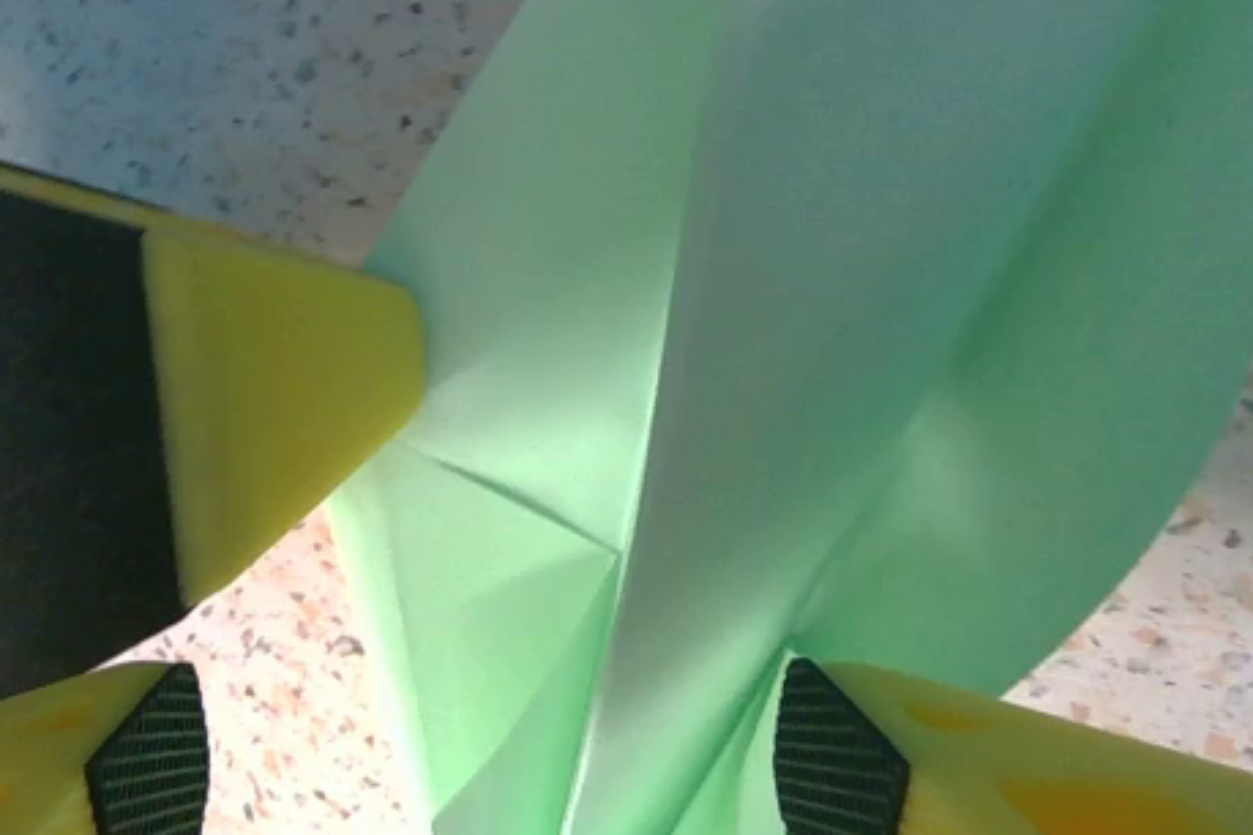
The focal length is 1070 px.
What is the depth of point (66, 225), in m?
0.09
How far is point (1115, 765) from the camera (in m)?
0.07
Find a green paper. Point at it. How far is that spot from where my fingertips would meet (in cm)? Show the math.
Where the fingertips would meet: at (492, 716), depth ≈ 9.3 cm
Green paper: at (839, 252), depth ≈ 12.0 cm
Ahead = object depth − fingertip depth = 12.0 − 9.3 = 2.7 cm
Right of the fingertips ≈ 3.9 cm
Down from the fingertips ≈ -4.2 cm
Total distance = √(ahead² + right² + down²) = √(2.7² + 3.9² + (-4.2)²) = 6.3 cm
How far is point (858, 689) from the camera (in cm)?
8.1
